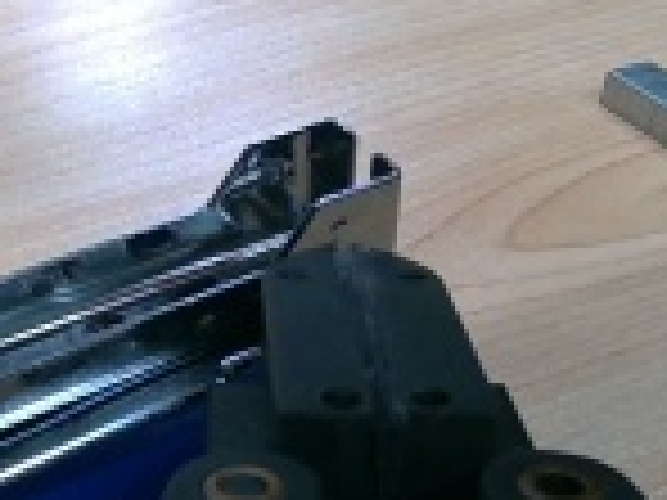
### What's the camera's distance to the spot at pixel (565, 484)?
about 7.0 centimeters

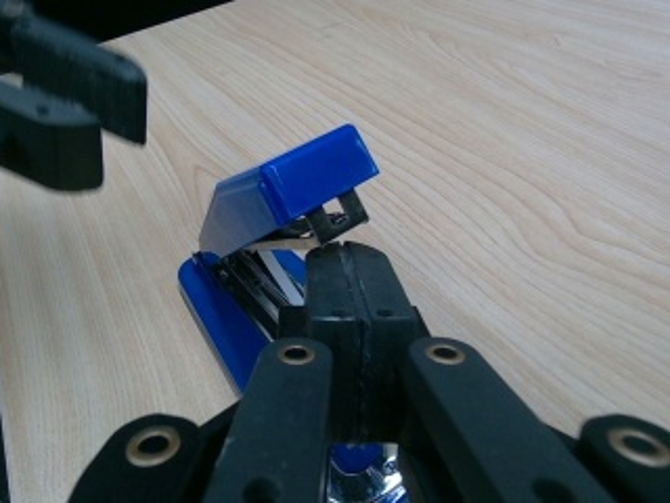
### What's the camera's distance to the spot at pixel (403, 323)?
about 7.8 centimeters

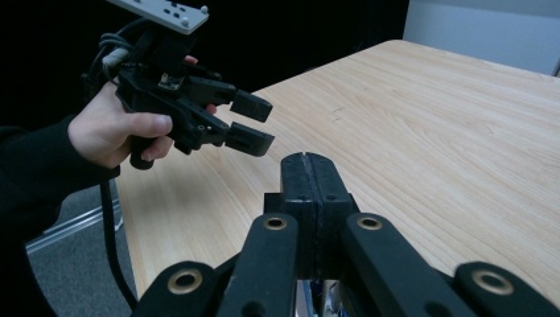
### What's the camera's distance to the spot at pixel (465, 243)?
about 23.7 centimeters

